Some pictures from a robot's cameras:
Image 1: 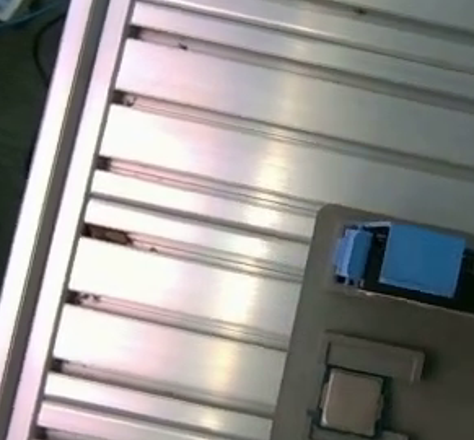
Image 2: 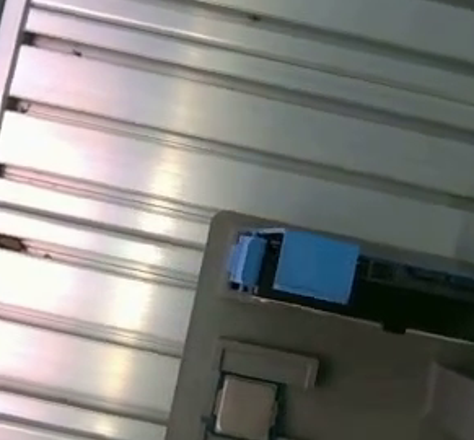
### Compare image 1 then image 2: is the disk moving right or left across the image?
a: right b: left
b

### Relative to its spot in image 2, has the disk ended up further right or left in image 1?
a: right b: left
a

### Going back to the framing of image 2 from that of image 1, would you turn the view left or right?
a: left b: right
b

